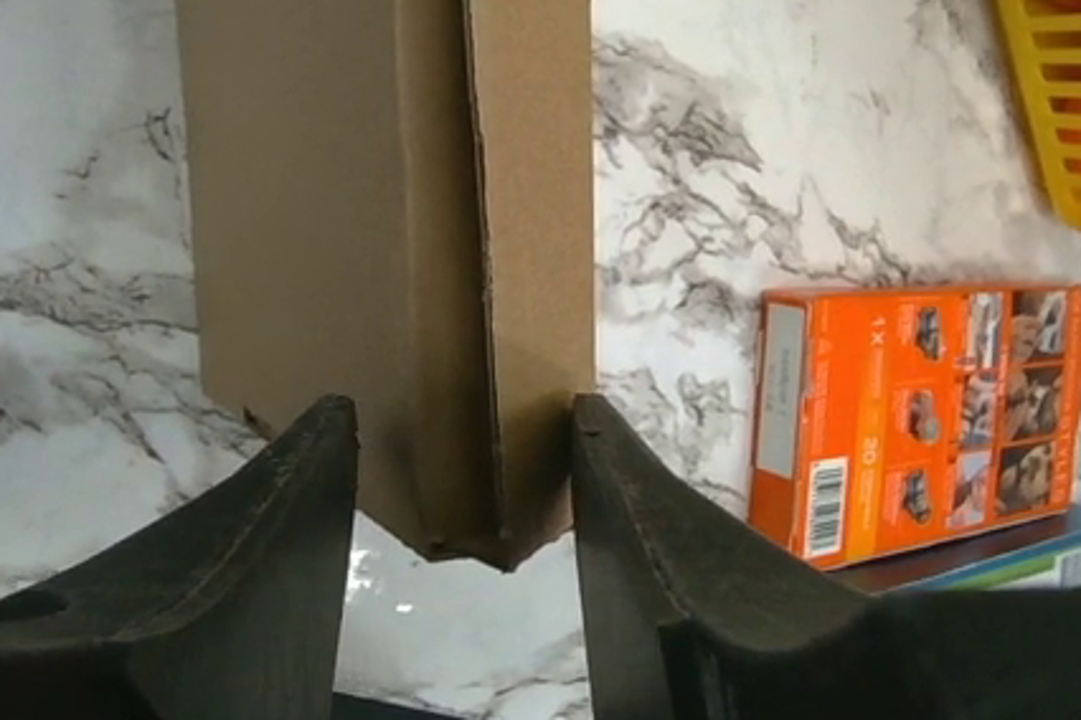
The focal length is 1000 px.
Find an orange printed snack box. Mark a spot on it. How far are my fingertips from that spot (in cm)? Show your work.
Where the fingertips would meet: pixel (460, 423), depth: about 14.9 cm
Orange printed snack box: pixel (919, 406), depth: about 37.1 cm
Ahead = object depth - fingertip depth = 37.1 - 14.9 = 22.2 cm
Right of the fingertips: about 16.2 cm
Down from the fingertips: about 2.3 cm
Straight-line distance = sqrt(ahead^2 + right^2 + down^2) = sqrt(22.2^2 + 16.2^2 + 2.3^2) = 27.6 cm
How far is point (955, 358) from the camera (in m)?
0.38
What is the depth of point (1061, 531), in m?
0.41
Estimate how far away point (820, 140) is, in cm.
36.6
